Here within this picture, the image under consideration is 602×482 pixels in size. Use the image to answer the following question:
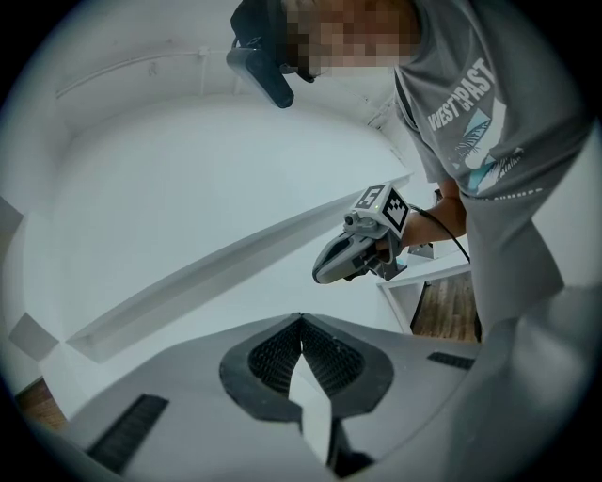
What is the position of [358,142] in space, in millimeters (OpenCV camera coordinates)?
(712, -1231, 1486)

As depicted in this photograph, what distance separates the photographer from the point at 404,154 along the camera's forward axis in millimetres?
2423

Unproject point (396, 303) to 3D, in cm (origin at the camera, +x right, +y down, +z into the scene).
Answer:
(75.5, 49.5, 95.5)

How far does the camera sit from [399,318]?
0.96m

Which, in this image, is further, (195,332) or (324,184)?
(324,184)

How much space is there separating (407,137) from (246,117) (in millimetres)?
3271

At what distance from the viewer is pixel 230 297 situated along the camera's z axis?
2.034 feet

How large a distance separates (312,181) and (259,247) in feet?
1.72

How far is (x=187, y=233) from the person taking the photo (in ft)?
1.52

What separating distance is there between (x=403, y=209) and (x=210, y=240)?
2.000 ft

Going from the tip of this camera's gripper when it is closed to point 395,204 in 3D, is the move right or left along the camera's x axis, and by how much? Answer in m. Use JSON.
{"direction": "right", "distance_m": 0.142}

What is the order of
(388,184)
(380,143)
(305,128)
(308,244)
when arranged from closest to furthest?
(388,184), (308,244), (305,128), (380,143)

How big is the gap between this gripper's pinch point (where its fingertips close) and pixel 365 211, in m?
0.18

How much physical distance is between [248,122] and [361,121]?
7.990ft

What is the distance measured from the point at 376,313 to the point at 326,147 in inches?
55.74

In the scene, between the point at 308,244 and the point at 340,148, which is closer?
the point at 308,244

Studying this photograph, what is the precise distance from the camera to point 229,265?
2.163 ft

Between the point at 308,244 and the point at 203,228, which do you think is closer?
the point at 203,228

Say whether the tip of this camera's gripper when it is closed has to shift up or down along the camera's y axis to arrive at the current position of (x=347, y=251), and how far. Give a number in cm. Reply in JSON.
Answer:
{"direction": "up", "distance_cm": 3.6}

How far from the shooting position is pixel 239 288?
650 mm

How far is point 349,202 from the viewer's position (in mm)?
1208

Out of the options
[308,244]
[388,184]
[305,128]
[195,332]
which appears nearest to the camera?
[388,184]

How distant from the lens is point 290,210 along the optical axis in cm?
71.5

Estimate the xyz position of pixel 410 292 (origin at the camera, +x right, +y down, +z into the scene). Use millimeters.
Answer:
(1042, 486, 1121)

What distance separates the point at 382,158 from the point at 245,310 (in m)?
2.31

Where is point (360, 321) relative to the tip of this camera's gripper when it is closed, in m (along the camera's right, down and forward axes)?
(0.392, 0.488, 0.736)

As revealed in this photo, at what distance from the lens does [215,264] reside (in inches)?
24.76
